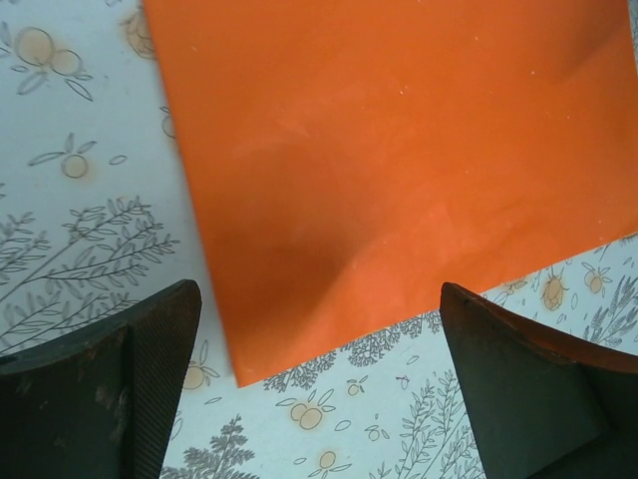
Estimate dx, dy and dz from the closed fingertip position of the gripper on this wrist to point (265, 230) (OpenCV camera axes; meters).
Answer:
(-0.023, -0.023, 0.019)

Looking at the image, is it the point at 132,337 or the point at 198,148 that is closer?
the point at 132,337

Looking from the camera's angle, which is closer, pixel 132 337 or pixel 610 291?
pixel 132 337

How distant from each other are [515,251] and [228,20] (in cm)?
18.9

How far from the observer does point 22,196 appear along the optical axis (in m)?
0.137

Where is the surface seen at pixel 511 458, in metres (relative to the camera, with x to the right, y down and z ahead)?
(0.047, 0.052, 0.093)

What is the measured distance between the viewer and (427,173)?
196mm

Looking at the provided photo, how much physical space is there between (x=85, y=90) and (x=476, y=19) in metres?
0.188

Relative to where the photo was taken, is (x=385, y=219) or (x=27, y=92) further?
(x=385, y=219)

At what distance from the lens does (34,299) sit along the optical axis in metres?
0.140

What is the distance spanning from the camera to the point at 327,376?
0.184 meters

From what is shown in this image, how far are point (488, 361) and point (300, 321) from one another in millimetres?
91

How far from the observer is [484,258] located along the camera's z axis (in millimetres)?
214

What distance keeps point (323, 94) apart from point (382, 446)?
0.574 feet

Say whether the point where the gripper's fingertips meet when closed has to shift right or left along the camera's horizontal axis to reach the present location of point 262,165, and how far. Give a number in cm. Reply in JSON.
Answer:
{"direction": "left", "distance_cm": 2.4}

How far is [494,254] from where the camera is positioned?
0.708 ft

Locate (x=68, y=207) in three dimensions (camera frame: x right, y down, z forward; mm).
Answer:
(-91, -12, 142)

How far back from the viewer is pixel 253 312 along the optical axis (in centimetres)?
16.9

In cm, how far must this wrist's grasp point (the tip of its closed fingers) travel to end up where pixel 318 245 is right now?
3.3

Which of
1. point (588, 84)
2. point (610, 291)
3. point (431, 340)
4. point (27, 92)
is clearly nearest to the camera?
point (27, 92)

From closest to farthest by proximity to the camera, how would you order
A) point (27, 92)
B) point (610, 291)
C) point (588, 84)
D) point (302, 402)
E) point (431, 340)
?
point (27, 92) → point (302, 402) → point (431, 340) → point (588, 84) → point (610, 291)

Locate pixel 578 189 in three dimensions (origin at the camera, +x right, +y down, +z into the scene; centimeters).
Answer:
(16.1, -3.1, 23.7)

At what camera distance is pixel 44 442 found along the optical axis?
6.8 centimetres

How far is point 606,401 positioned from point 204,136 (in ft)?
0.486

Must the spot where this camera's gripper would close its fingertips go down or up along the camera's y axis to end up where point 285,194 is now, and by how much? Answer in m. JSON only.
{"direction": "up", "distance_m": 0.039}

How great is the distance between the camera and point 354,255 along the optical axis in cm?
18.5
